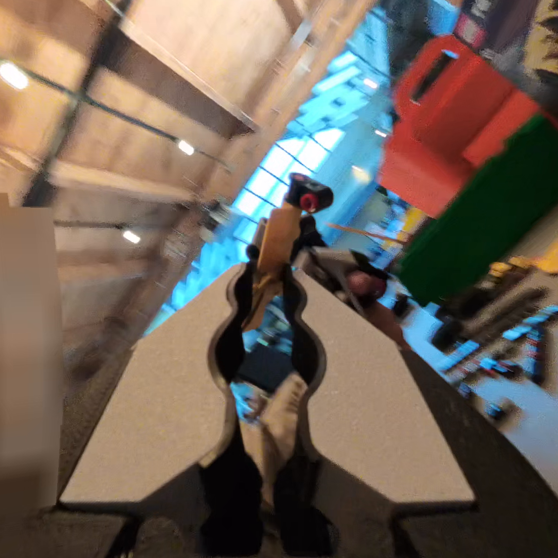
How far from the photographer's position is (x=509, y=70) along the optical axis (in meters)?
0.549

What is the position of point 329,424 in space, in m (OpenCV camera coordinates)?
(0.009, 0.028, 0.075)

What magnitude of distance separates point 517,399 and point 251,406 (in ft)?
12.386

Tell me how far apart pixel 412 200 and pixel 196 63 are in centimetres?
383.0

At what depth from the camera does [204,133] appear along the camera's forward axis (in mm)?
5150

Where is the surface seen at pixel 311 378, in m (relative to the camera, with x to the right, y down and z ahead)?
(0.008, 0.026, 0.102)

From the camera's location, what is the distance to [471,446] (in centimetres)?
7.0

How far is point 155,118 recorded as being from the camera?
4259mm

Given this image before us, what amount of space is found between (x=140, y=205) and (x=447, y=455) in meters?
5.320

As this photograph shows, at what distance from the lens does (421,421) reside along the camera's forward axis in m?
0.075

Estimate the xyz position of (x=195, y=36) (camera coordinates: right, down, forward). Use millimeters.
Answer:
(-777, -2208, 3958)

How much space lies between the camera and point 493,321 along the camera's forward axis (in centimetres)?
42.2

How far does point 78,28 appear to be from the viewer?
116.64 inches

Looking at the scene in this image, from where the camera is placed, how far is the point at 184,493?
63mm

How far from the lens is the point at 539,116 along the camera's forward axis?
0.563 m
